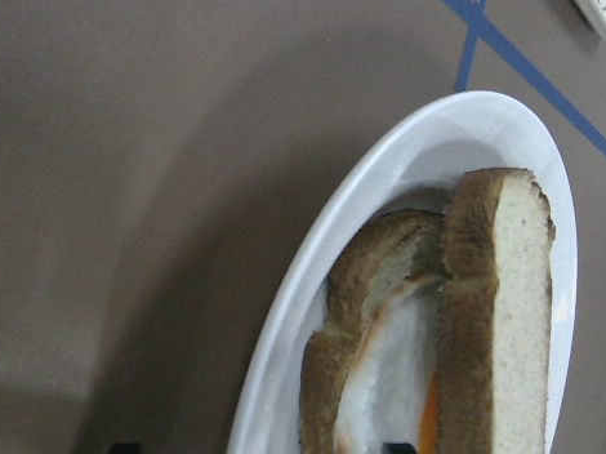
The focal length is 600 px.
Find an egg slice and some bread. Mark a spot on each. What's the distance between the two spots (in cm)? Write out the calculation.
Egg slice: at (391, 382), depth ~ 18.2 cm
Bread: at (396, 246), depth ~ 18.9 cm
Gap in the image plane ~ 4.0 cm
Depth gap = 18.9 - 18.2 = 0.7 cm
Total distance = sqrt(gap in the image plane**2 + depth gap**2) = sqrt(4.0**2 + 0.7**2) = 4.1 cm
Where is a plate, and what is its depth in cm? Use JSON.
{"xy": [471, 130], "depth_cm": 20.1}
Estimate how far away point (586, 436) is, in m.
0.447
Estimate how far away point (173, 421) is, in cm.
16.4
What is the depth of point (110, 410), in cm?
15.0
